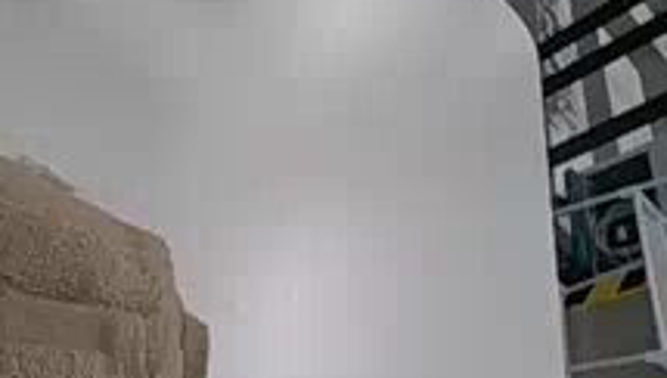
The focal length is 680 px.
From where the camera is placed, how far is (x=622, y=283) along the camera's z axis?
234.2 cm

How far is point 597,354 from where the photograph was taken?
226.1cm

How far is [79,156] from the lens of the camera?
10.91 inches

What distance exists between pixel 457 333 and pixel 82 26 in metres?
0.283

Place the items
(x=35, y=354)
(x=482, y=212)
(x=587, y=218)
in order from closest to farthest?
1. (x=35, y=354)
2. (x=482, y=212)
3. (x=587, y=218)

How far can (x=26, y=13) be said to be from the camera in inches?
11.40

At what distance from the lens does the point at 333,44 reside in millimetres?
471

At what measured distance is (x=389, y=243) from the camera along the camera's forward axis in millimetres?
420

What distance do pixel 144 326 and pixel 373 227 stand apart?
19.5 centimetres

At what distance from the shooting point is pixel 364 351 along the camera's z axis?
36.0 centimetres

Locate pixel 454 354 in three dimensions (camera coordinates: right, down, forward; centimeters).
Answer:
(7.2, 10.1, 41.8)

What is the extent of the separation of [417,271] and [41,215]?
0.834ft

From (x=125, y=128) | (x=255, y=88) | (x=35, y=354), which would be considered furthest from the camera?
(x=255, y=88)

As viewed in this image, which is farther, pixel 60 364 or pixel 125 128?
pixel 125 128

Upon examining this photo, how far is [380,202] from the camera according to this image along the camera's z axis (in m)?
0.431

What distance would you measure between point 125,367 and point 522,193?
16.58 inches

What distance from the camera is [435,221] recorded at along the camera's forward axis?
468mm

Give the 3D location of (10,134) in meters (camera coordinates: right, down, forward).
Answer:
(-0.130, -0.023, 0.257)

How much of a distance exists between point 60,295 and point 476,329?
0.293m

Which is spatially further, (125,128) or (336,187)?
(336,187)

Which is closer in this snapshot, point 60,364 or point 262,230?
point 60,364

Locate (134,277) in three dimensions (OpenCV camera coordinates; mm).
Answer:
(-77, 34, 252)

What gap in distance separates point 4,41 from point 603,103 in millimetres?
3836
